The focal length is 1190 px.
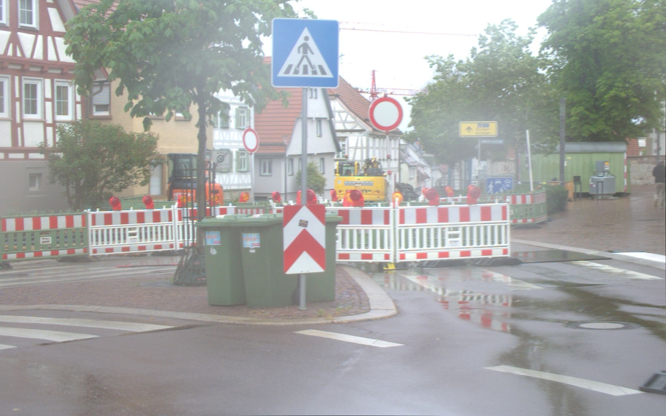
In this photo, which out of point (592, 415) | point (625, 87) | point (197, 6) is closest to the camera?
point (592, 415)

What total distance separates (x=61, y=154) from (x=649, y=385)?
96.2ft

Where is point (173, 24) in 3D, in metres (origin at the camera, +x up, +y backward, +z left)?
(2.43, -16.23, 2.15)

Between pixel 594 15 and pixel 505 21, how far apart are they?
837 inches

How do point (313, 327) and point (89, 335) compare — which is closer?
point (89, 335)

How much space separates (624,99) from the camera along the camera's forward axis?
193 ft

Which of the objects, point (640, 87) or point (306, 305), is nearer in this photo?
point (306, 305)

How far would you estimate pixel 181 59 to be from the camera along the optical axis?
1665cm

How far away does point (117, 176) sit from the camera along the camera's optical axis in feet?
116

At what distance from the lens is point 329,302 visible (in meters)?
20.1

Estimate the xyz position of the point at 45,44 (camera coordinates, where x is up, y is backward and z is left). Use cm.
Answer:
(482, -3617, 868)

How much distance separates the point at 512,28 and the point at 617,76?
19891 millimetres

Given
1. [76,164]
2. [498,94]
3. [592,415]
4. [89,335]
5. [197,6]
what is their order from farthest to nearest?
[498,94] → [76,164] → [197,6] → [89,335] → [592,415]

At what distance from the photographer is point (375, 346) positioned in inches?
421

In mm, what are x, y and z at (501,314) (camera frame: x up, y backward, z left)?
(-1899, -20405, -2935)

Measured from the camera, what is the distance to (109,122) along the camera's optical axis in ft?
113

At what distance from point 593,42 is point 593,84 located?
2.97 metres

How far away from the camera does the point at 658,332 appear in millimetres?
7806

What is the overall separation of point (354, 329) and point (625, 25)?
47954 millimetres

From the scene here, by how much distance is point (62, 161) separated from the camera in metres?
35.1

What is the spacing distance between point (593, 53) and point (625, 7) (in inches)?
185

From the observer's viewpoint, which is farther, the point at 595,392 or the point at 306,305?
the point at 306,305

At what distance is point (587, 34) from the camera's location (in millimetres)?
58604
